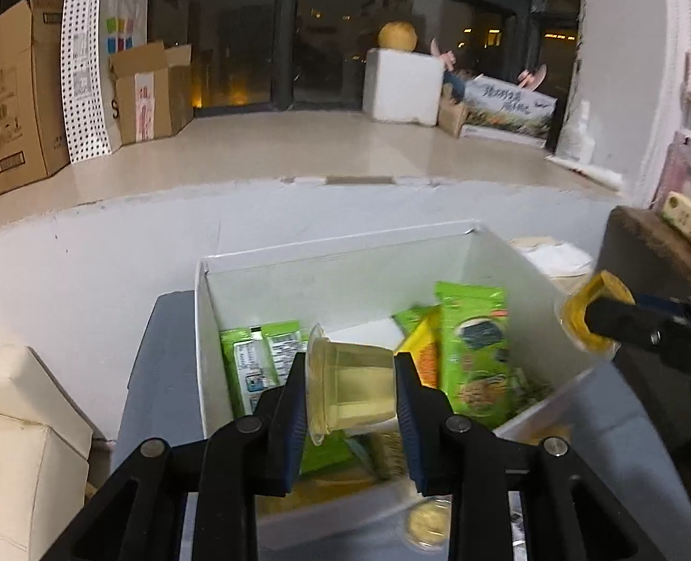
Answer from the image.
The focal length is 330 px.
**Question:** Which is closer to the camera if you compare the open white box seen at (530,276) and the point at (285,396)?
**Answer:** point at (285,396)

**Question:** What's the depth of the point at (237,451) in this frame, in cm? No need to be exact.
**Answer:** 7

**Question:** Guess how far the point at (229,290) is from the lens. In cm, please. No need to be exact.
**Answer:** 27

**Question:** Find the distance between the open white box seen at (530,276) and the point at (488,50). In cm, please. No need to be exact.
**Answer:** 91

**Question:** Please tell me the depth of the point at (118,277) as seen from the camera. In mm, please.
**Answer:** 382

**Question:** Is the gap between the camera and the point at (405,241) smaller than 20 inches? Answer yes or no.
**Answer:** yes

